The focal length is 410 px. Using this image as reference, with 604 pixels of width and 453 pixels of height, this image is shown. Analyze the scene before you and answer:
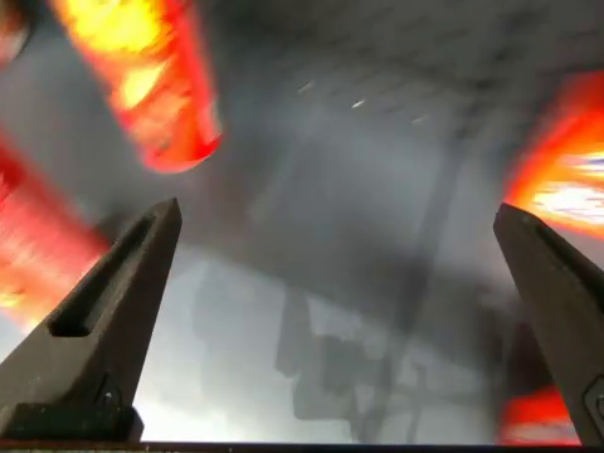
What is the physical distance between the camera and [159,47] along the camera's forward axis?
9.56 inches

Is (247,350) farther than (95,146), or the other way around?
(95,146)

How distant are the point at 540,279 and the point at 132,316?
0.312ft

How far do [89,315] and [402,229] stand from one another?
0.853 feet

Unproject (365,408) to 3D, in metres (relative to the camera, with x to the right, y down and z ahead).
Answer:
(0.038, 0.110, 0.249)

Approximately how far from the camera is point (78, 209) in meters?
0.320

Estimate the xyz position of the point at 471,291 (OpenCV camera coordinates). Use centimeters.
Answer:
(11.9, 4.6, 28.9)

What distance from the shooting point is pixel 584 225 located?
313 mm

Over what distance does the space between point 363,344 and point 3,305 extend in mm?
201

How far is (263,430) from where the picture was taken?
0.796 feet

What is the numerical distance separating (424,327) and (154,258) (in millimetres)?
215

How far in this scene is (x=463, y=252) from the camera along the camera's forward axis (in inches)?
12.03

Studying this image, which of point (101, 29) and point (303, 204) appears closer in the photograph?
point (101, 29)

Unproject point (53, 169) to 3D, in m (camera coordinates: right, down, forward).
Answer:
(-0.201, -0.046, 0.341)

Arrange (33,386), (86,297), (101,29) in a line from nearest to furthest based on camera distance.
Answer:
(33,386) < (86,297) < (101,29)

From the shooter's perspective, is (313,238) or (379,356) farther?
(313,238)

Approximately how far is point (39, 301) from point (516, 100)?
1.092 ft

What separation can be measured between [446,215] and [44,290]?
0.270 metres

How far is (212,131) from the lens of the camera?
33.0 cm

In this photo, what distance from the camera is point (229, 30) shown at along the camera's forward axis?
0.345 m

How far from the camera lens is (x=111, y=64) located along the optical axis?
24.7 cm

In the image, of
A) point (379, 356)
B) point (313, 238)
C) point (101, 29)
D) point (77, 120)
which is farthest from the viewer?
point (77, 120)

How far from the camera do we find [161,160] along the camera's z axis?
0.329 meters
